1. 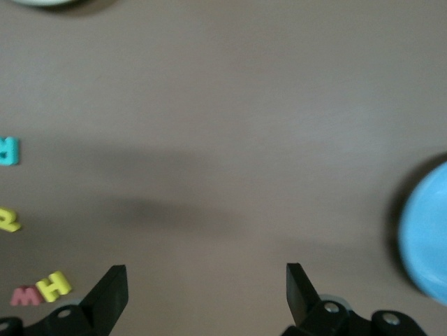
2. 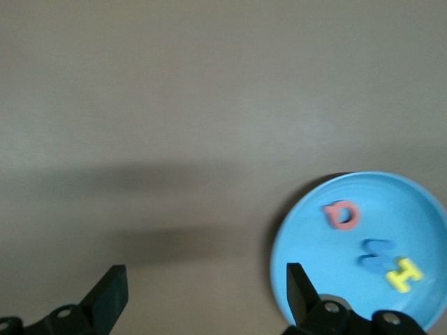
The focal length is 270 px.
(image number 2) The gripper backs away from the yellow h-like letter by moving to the left.
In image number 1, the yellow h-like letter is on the left.
